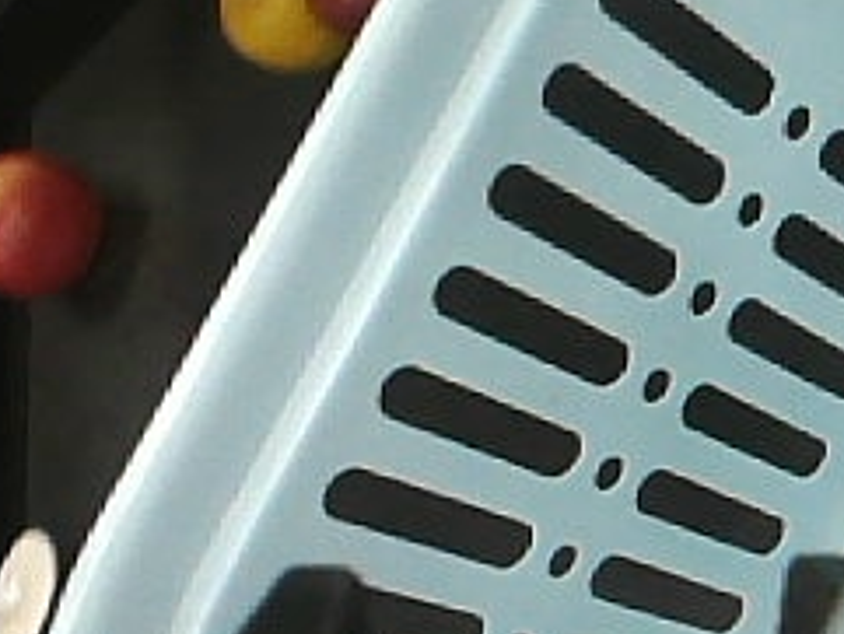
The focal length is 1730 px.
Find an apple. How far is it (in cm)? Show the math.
Pixel: (26, 218)
Opposite edges: (3, 295), (50, 155)
Size in pixels = sqrt((50 - 3)^2 + (295 - 155)^2) = 148 px
Real size: about 9.1 cm
Depth = focal length * real size / size in pixels = 1730 * 9.1 / 148 = 106.4 cm
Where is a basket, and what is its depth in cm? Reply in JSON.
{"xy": [646, 208], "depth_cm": 26.9}
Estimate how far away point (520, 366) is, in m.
0.27
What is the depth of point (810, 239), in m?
0.30
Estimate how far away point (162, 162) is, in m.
1.09
